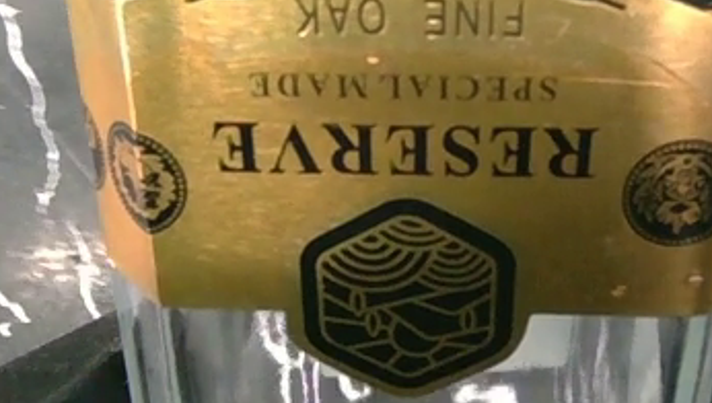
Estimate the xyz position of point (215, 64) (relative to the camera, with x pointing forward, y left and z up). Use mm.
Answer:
(72, 11, 11)

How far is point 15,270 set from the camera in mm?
280

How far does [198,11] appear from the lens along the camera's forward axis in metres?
0.070

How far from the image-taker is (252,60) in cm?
7.2

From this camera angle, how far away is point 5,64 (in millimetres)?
257

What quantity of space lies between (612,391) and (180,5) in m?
0.050

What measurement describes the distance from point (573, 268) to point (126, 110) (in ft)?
0.129

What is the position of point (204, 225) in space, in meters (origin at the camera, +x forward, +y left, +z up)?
(0.078, 0.013, -0.002)

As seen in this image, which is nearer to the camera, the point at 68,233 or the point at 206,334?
the point at 206,334

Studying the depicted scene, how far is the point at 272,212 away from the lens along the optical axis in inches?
3.04

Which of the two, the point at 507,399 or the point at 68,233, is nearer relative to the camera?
the point at 507,399

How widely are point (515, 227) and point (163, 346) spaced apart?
3.4cm

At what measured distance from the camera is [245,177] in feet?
0.249

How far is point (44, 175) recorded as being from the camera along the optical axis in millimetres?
266

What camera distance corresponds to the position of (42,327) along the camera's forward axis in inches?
11.21

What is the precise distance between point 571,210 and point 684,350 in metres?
0.019

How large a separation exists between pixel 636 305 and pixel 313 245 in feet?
0.094

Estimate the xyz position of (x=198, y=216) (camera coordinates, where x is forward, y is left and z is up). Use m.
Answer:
(0.078, 0.013, -0.001)

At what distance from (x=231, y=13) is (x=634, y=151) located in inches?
1.35

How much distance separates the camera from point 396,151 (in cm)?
7.3

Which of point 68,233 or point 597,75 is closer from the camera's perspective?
point 597,75
